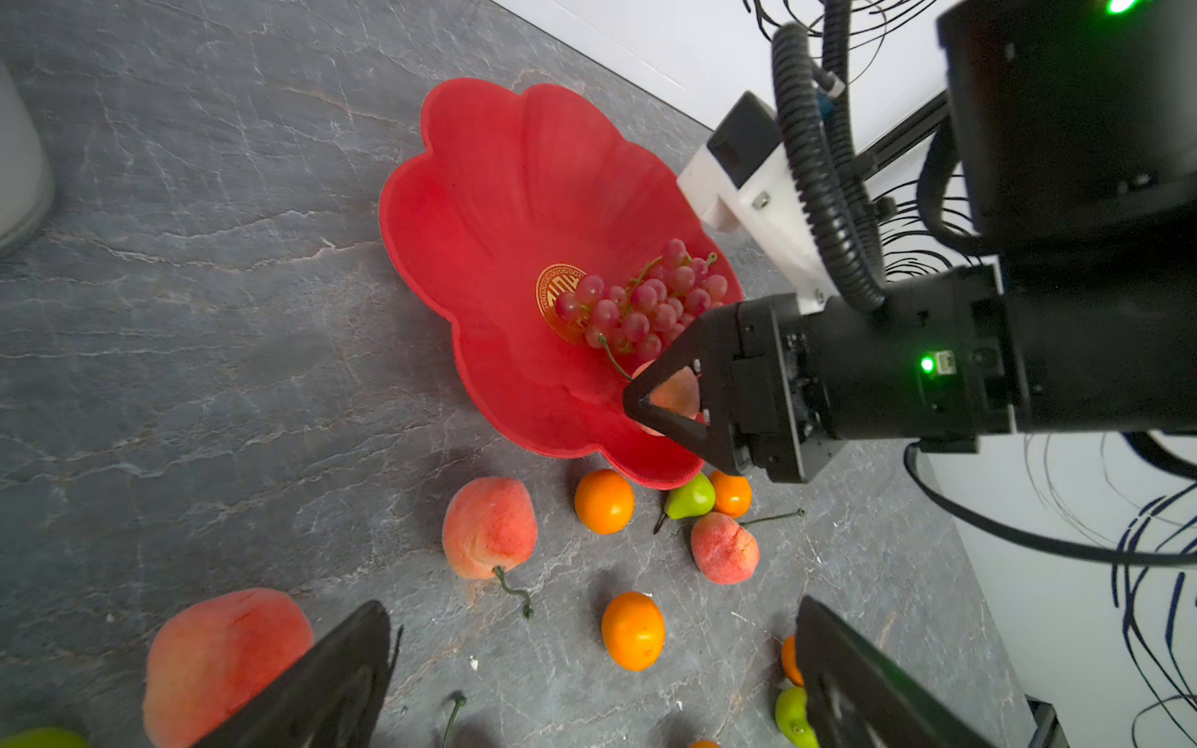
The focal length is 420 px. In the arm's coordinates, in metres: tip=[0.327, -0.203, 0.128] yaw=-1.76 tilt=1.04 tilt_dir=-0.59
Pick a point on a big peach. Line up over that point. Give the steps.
Big peach: pixel (488, 533)
Going straight down, the gripper lands at: (435, 611)
Error right in the image ≈ 0.006 m
Error up in the image ≈ 0.027 m
Image right, in the arm's axes = (cos(yaw), sin(yaw)) = (cos(-1.76), sin(-1.76)) = (-0.188, -0.982)
Image up, in the arm's axes = (-sin(yaw), cos(yaw)) = (0.982, -0.188)
Move = error right * image right + error up * image up = 0.006 * (-0.188, -0.982) + 0.027 * (0.982, -0.188) = (0.025, -0.011) m
Target = tip + move = (0.327, -0.203) + (0.025, -0.011) = (0.352, -0.214) m
Length of the move = sqrt(0.025^2 + (-0.011)^2) = 0.027 m
Lined up to begin with (within 0.02 m)? 0.027 >= 0.02, so no
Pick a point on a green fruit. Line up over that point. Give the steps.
Green fruit: pixel (692, 500)
Going straight down, the gripper lands at: (435, 611)
Error right in the image ≈ 0.142 m
Error up in the image ≈ 0.056 m
Image right, in the arm's axes = (cos(yaw), sin(yaw)) = (cos(-1.76), sin(-1.76)) = (-0.188, -0.982)
Image up, in the arm's axes = (-sin(yaw), cos(yaw)) = (0.982, -0.188)
Move = error right * image right + error up * image up = 0.142 * (-0.188, -0.982) + 0.056 * (0.982, -0.188) = (0.028, -0.150) m
Target = tip + move = (0.327, -0.203) + (0.028, -0.150) = (0.355, -0.353) m
Length of the move = sqrt(0.028^2 + (-0.150)^2) = 0.153 m
Lined up to begin with (within 0.02 m)? 0.153 >= 0.02, so no
